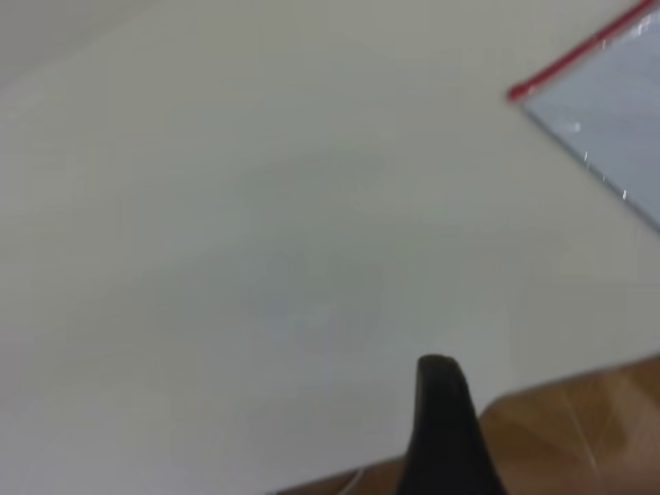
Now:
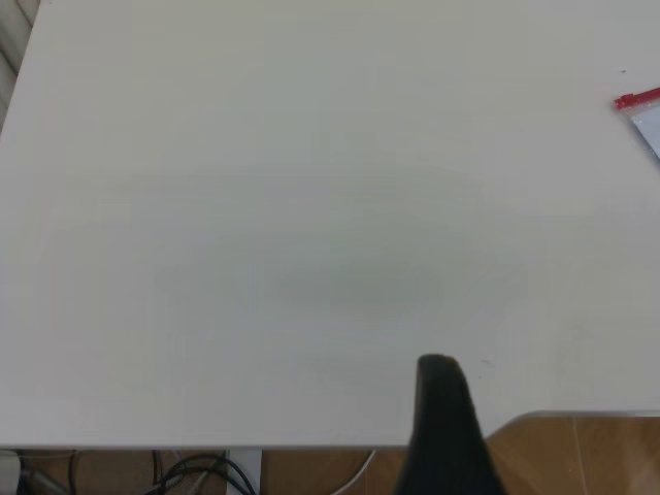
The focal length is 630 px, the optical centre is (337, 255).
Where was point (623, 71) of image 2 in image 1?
[509, 62]
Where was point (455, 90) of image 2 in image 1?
[364, 115]
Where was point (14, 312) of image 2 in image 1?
[11, 431]
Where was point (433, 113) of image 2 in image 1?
[350, 142]
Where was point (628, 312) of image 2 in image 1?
[562, 285]
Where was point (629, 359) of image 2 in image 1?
[572, 327]
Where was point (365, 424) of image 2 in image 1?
[359, 447]
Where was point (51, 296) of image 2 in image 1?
[41, 406]
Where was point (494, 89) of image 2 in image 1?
[399, 106]
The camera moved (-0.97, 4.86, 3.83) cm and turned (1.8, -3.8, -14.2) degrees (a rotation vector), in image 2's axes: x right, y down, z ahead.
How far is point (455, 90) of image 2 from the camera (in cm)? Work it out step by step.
Same point in image 1: (364, 115)
Lens distortion: small
Without the rotation = (364, 115) rotated by (-1.8, 3.8, 14.2) degrees = (437, 151)
Shift in y = 151 - 90 = 61 px
Pixels from centre = 151 - 255 = -104 px
Depth = (focal length * move down - pixels from centre * move ahead) / shift = (630 * 4.86 - (-104) * 3.83) / 61 = (3061.8 - (-398.32)) / 61 = 3460.12 / 61 = 56.7 cm
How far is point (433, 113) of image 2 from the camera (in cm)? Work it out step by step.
Same point in image 1: (350, 142)
Lens distortion: small
Without the rotation = (350, 142) rotated by (-1.8, 3.8, 14.2) degrees = (416, 173)
Shift in y = 173 - 113 = 60 px
Pixels from centre = 173 - 255 = -82 px
Depth = (focal length * move down - pixels from centre * move ahead) / shift = (630 * 4.86 - (-82) * 3.83) / 60 = (3061.8 - (-314.06)) / 60 = 3375.86 / 60 = 56.3 cm
